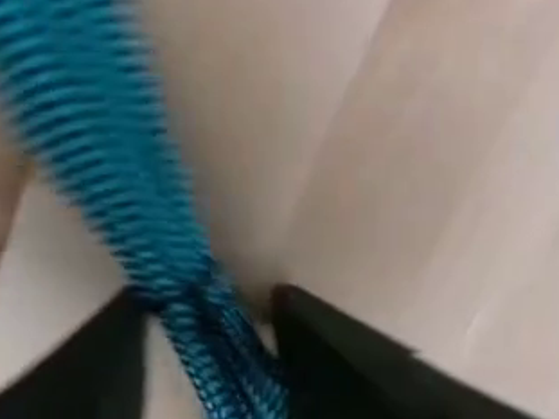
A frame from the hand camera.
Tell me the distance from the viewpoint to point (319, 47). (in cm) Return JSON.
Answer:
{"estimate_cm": 9.5}
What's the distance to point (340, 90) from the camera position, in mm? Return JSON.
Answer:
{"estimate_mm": 98}
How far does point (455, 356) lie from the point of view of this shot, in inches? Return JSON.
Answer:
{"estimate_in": 4.8}
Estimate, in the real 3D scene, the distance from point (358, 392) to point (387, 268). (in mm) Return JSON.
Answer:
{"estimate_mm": 39}
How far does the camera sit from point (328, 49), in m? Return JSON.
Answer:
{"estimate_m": 0.095}
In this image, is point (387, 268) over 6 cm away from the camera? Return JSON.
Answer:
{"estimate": true}
